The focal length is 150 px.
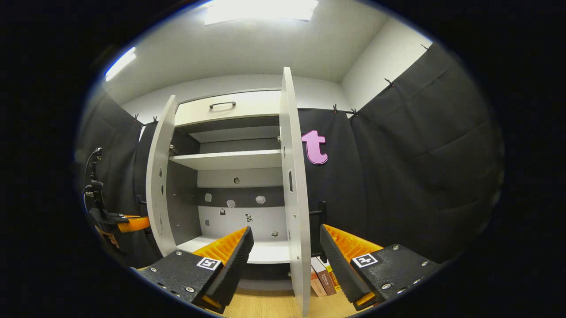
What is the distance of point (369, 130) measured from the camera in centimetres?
97.9

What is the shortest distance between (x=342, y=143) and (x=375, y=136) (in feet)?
0.96

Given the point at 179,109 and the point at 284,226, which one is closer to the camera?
the point at 179,109

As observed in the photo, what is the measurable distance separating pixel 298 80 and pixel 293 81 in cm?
10.5

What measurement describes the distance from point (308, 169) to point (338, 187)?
275 mm

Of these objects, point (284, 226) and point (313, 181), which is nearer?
point (284, 226)

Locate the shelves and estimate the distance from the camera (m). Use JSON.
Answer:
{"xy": [227, 159], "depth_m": 0.516}

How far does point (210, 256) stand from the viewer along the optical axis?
0.240 feet

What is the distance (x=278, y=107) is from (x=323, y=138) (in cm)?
65.5

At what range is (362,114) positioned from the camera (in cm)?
106.3

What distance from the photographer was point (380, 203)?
78.5 cm

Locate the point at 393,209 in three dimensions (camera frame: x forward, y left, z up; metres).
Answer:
(0.659, -0.707, -0.344)

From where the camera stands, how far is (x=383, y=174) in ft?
2.64

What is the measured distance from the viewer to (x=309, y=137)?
1.08m

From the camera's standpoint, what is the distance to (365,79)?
56.94 inches

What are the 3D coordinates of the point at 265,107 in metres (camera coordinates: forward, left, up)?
(0.538, 0.078, 0.259)

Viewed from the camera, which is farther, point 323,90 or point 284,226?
point 323,90

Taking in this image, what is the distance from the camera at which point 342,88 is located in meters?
2.13
